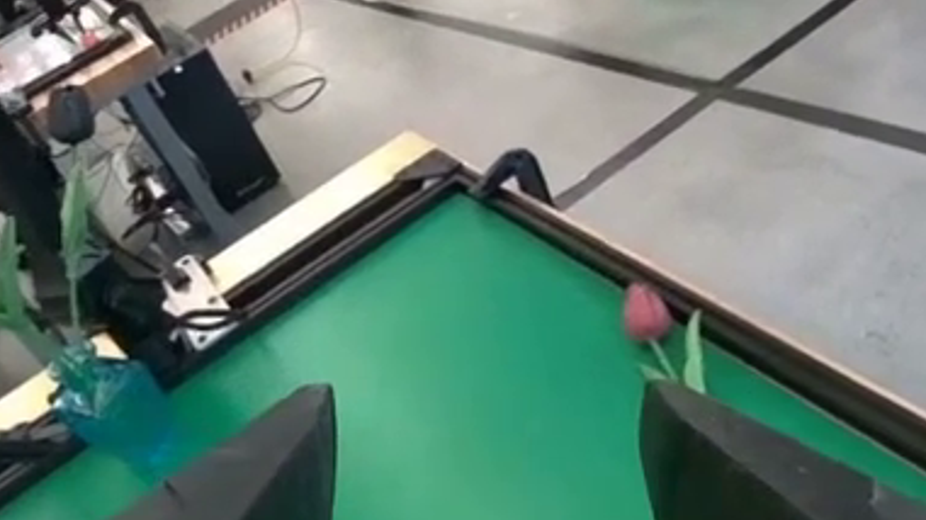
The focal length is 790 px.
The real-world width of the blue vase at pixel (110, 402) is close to 8.2 cm.
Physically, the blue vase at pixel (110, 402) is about 12.8 cm in length.
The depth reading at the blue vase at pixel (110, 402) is 67.2 cm.
